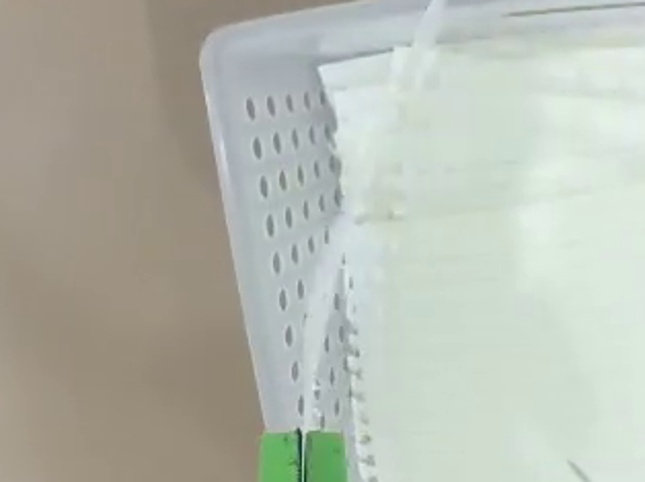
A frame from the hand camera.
Depth reading at the white perforated plastic basket at (270, 296)? No need to be exact.
Answer: 23 cm
How far is the smooth white lined paper sheet at (366, 193) from where the picture was taken? No need to be exact.
Answer: 25 cm
Depth check: is the surface at (118, 83) in front of the surface at (288, 191) from the camera's point of view?
Answer: no
Looking at this photo, would you say the surface at (165, 37) is nearer to the camera than the surface at (85, 378)?
Answer: yes
